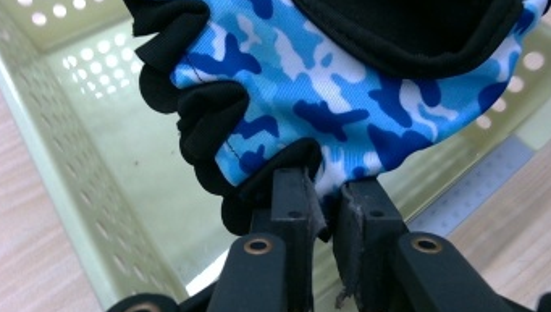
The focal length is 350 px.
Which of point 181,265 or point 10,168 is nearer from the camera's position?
point 181,265

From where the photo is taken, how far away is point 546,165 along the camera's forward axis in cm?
20.6

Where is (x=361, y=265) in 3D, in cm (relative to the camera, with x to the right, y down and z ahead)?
(1.8, 2.3, 7.2)

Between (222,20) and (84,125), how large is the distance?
0.185 meters

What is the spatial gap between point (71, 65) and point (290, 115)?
0.236 m

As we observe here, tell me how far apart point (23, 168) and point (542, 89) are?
0.947 ft

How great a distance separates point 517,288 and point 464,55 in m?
0.153

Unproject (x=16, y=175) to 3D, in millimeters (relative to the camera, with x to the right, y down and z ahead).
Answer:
(-156, 12, 218)

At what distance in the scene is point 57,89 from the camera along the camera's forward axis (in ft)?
0.755

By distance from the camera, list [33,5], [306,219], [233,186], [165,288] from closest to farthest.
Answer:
[306,219] < [233,186] < [165,288] < [33,5]

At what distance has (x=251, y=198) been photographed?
0.312 feet

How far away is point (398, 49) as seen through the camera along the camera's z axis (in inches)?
3.19

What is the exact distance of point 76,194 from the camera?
4.19 inches

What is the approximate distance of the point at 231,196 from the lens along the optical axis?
98mm

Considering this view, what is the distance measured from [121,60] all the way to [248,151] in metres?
0.211

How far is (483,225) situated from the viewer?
0.189 m

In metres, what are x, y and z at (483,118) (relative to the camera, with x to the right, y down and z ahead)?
(0.123, -0.022, 0.201)

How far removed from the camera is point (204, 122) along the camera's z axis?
0.308ft

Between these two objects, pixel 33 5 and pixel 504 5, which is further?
pixel 33 5

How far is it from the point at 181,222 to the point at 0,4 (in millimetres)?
188

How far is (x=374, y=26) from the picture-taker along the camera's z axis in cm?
8.4

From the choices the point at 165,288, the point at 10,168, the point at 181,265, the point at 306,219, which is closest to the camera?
the point at 306,219

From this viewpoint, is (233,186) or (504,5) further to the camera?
(233,186)
